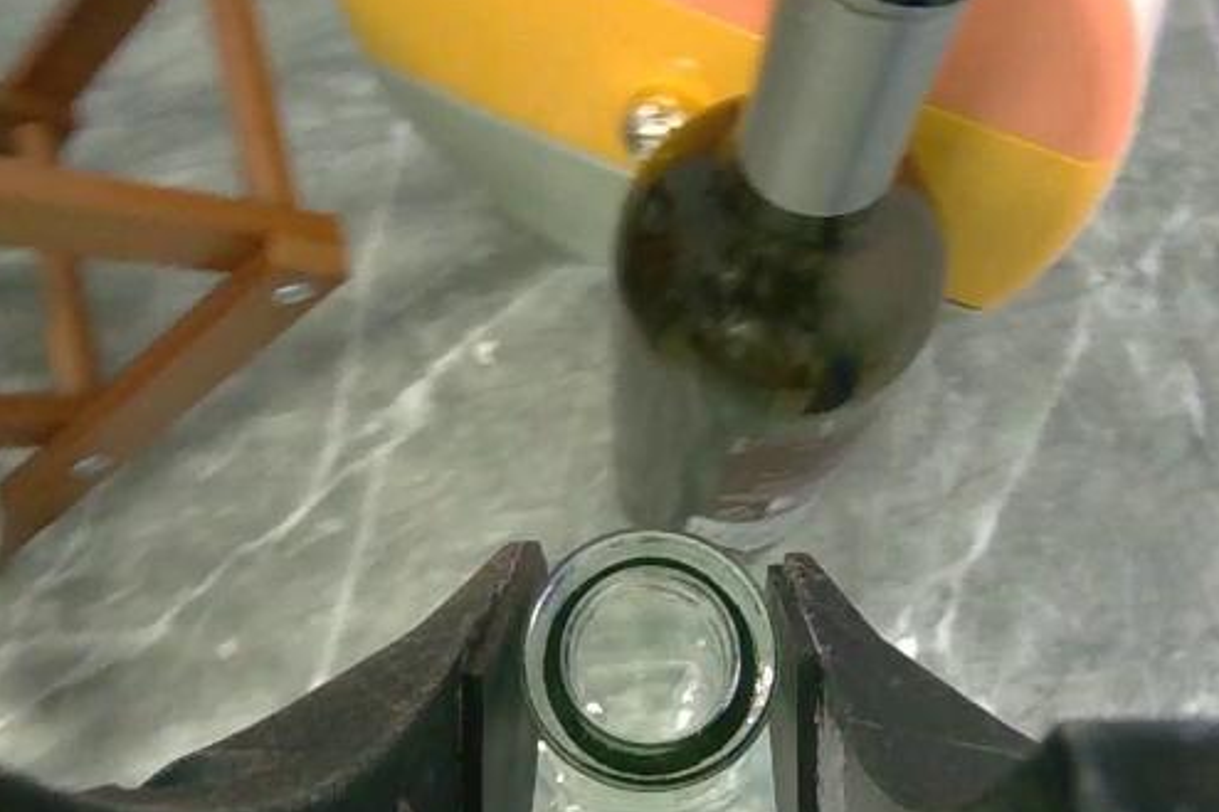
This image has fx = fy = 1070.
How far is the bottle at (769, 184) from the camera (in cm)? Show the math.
Physical size ~ 6.1 cm
Endpoints: (645, 162), (936, 214)
Apparent size = sqrt((936 - 645)**2 + (214 - 162)**2) = 296 px
Depth = focal length * physical size / apparent size = 1070 * 6.1 / 296 = 22.1 cm
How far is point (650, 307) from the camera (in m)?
0.225
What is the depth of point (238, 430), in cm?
39.8
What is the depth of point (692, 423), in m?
0.250
